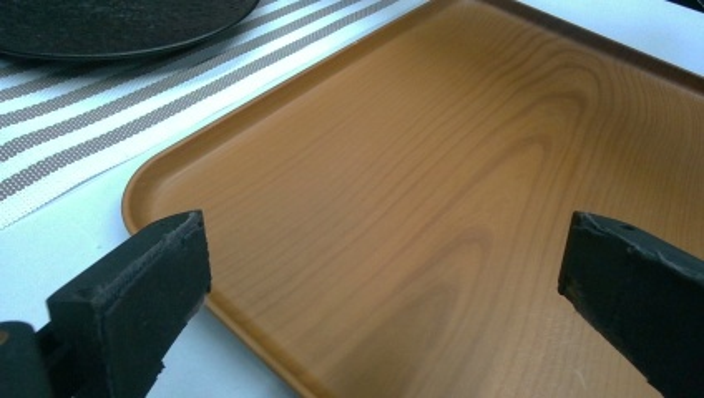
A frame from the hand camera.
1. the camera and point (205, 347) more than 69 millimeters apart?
Yes
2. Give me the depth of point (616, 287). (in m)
0.073 meters
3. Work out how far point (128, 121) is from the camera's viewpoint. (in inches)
7.9 inches
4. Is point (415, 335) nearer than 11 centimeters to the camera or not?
No
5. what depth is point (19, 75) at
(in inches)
8.4 inches
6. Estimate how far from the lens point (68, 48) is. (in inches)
8.2 inches
